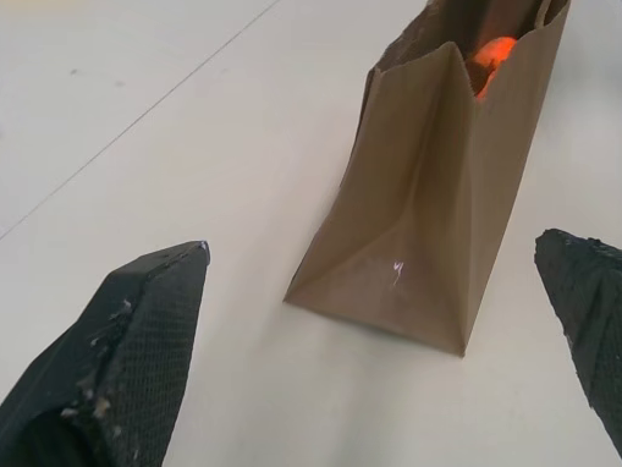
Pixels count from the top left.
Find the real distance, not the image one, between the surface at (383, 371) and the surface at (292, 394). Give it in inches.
1.8
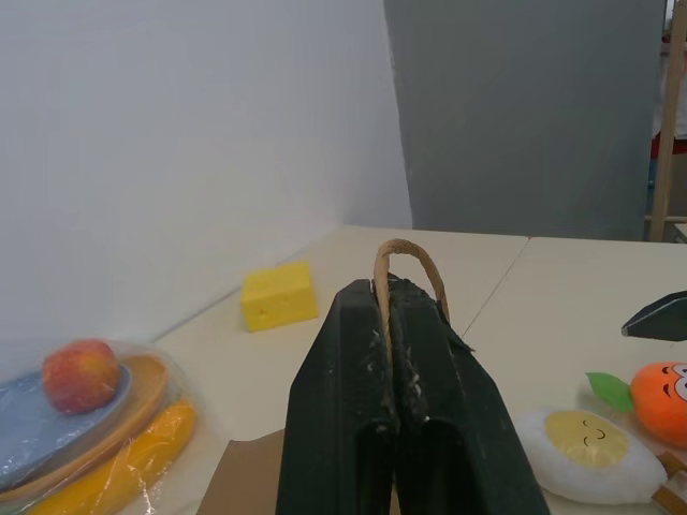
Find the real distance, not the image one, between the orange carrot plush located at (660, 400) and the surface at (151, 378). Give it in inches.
18.5
